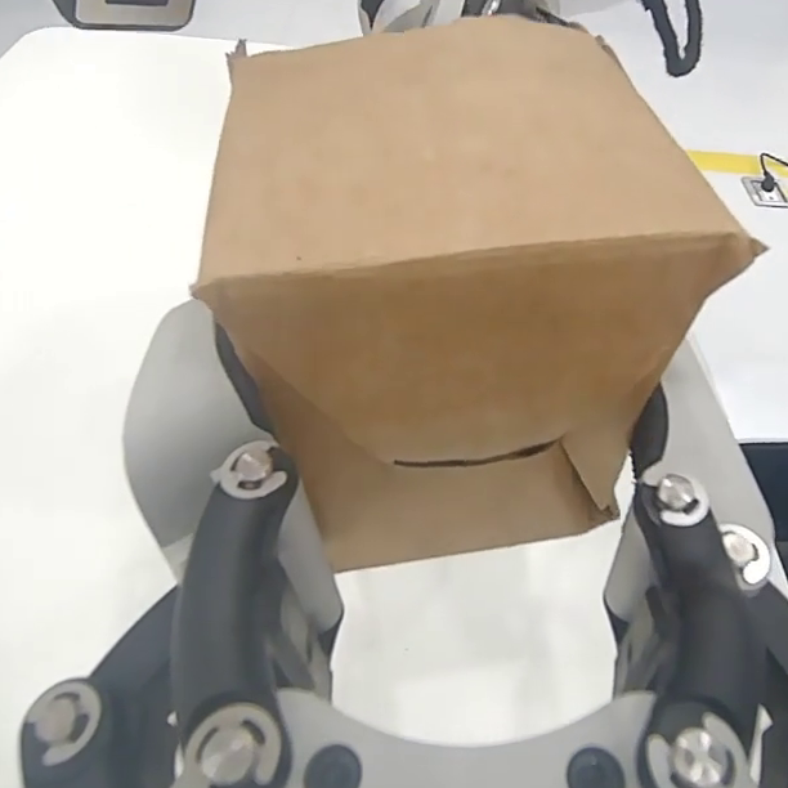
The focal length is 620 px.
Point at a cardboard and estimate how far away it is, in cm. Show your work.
Position in the image: (464, 249)
Edges: (223, 326), (751, 239)
Span in pixels = √((751 − 223)² + (326 − 239)²) = 535 px
True span ≈ 7.4 cm
Depth = focal length × true span / span in pixels = 620 × 7.4 / 535 = 8.6 cm
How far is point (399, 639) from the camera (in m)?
0.274
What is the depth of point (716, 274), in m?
0.089
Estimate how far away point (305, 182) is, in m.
0.090
